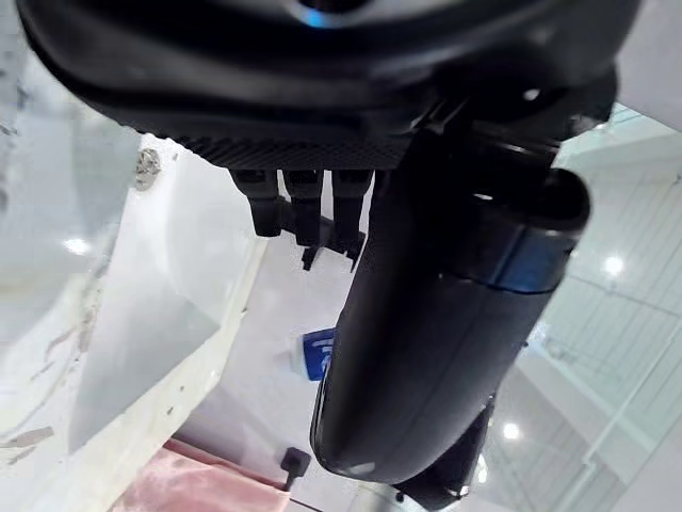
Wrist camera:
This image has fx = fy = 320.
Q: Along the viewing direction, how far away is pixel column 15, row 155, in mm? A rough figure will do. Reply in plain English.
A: Relative to the camera, pixel column 15, row 155 sits at a depth of 140 mm.
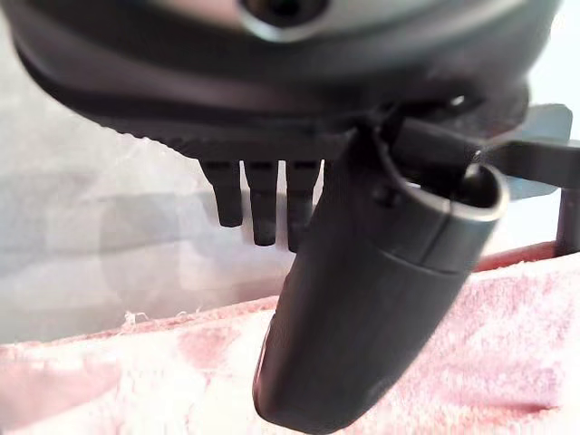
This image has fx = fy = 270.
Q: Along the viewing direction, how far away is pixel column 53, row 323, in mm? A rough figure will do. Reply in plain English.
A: Relative to the camera, pixel column 53, row 323 sits at a depth of 161 mm.
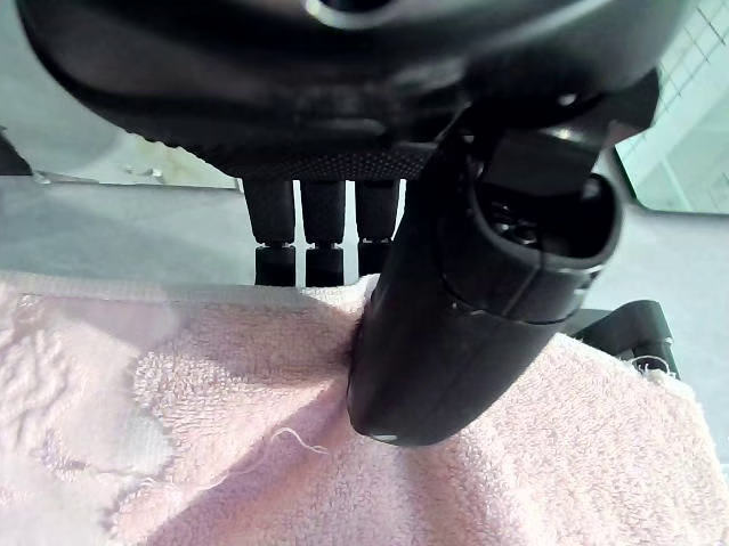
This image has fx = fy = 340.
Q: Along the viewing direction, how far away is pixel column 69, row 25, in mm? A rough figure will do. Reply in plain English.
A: Relative to the camera, pixel column 69, row 25 sits at a depth of 45 mm.
